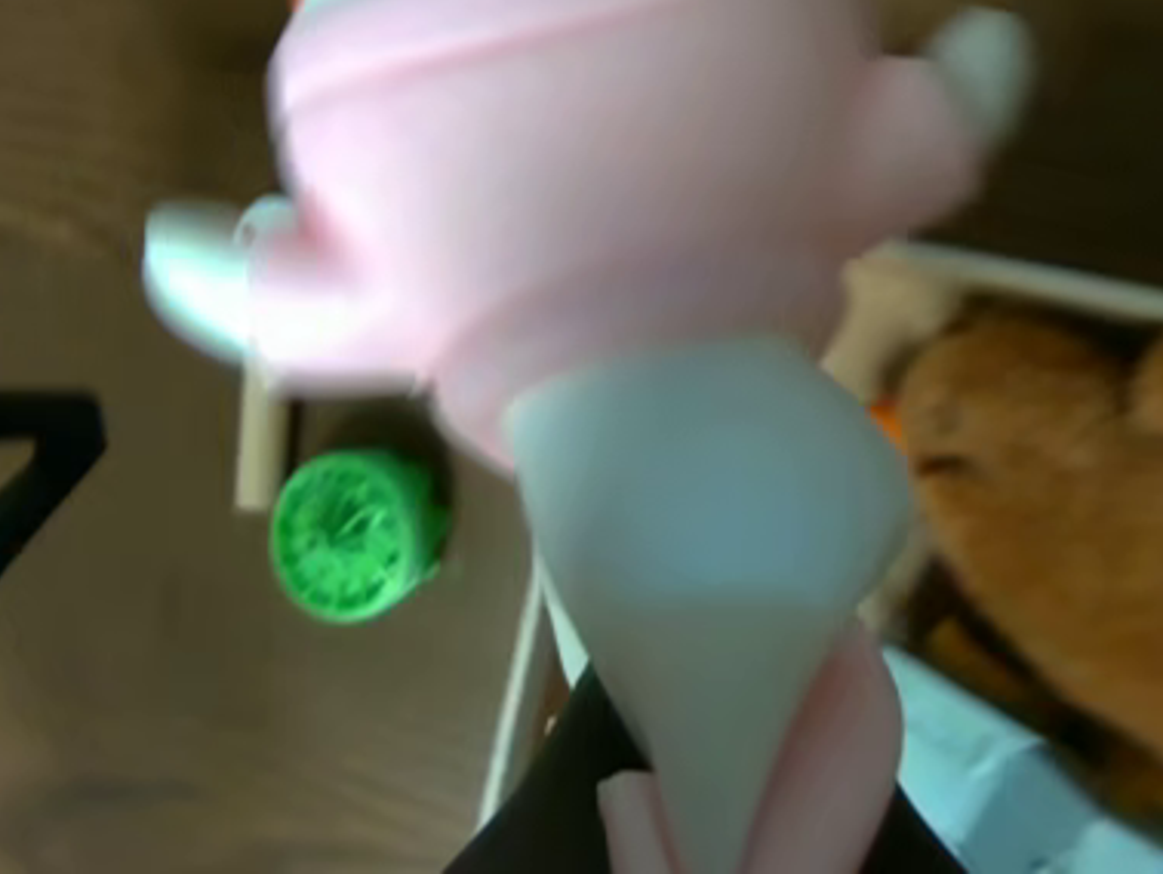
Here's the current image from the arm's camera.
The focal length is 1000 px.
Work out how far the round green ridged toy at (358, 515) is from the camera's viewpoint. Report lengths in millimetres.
That's 304 millimetres.
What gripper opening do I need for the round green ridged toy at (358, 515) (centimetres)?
5.3 centimetres wide.
